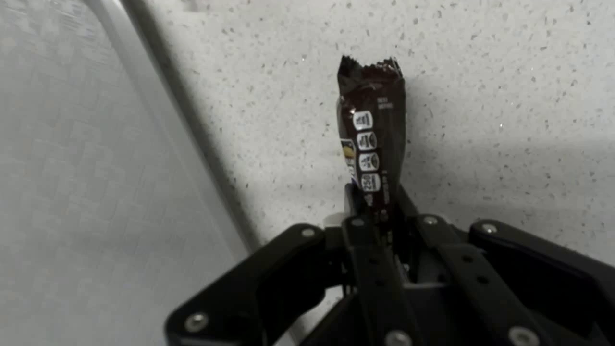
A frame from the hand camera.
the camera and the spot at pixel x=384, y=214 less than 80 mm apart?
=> No
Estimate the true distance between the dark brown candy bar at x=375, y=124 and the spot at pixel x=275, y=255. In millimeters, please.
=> 63
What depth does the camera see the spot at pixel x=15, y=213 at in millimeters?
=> 196
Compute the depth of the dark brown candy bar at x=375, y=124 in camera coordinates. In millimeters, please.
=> 136
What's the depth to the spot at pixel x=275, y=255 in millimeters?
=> 108
